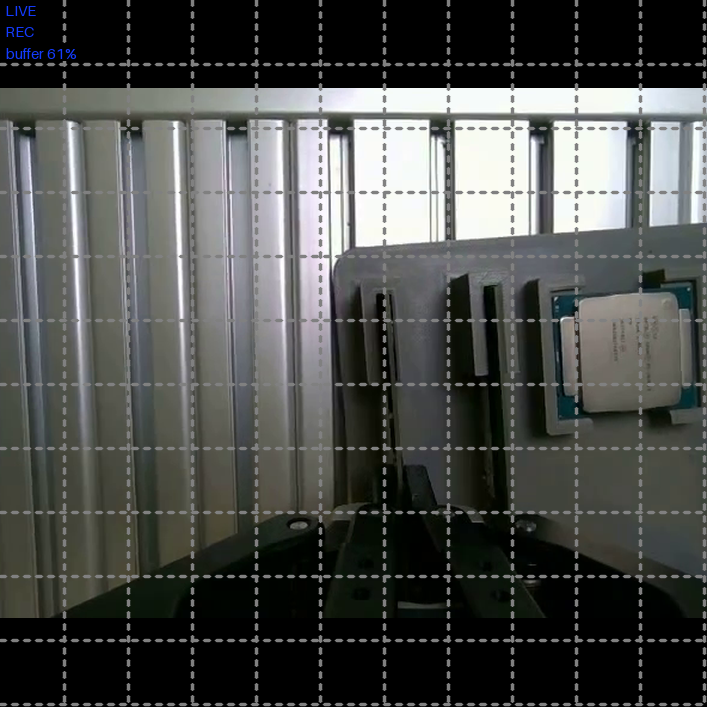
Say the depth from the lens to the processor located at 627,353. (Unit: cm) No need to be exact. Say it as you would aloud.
seventeen centimetres
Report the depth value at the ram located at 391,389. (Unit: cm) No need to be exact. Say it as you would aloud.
sixteen centimetres
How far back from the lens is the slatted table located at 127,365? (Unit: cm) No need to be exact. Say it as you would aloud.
nineteen centimetres
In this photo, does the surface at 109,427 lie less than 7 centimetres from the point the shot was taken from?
no
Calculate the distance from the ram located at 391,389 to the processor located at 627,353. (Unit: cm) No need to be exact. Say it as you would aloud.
nine centimetres
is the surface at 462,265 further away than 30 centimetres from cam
no
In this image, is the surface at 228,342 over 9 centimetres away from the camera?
yes
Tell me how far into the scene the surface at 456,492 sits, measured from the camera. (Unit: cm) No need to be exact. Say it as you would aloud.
eighteen centimetres
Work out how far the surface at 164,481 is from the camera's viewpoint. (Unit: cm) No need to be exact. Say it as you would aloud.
nineteen centimetres
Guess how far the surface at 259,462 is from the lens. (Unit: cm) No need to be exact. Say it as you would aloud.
nineteen centimetres
